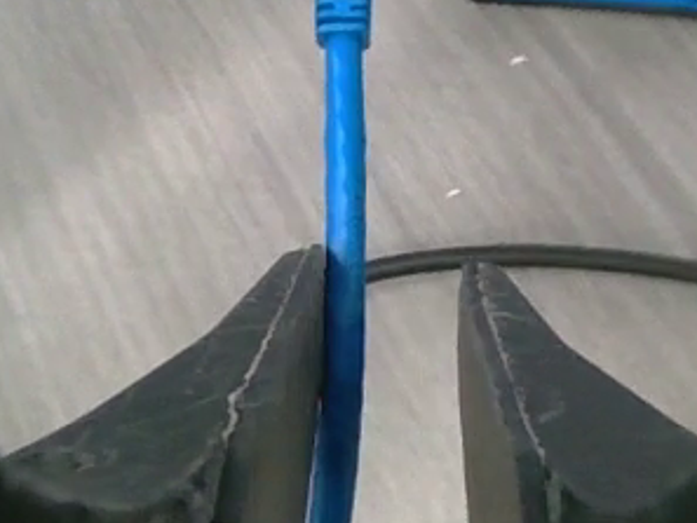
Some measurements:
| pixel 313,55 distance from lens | 0.332 metres |
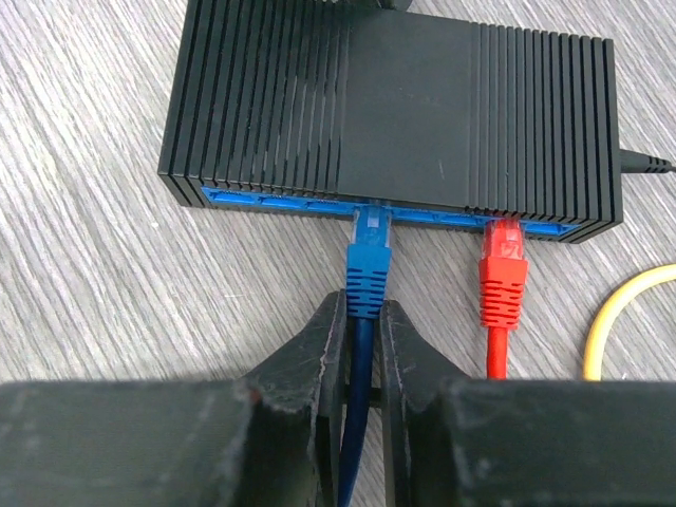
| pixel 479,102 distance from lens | 0.136 metres |
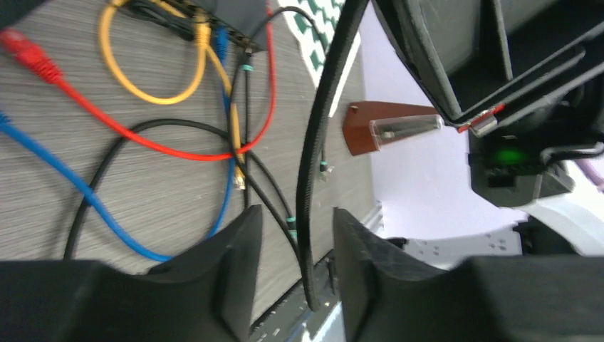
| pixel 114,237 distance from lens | 0.241 metres |
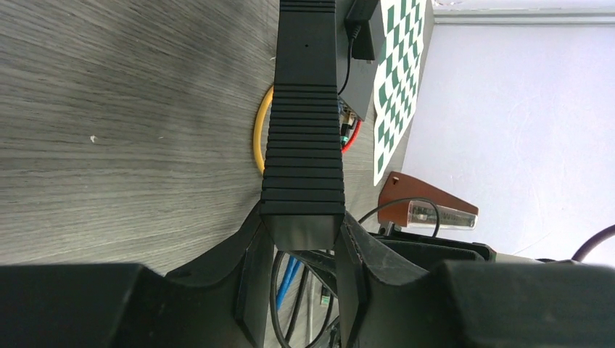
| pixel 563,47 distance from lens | 0.727 metres |
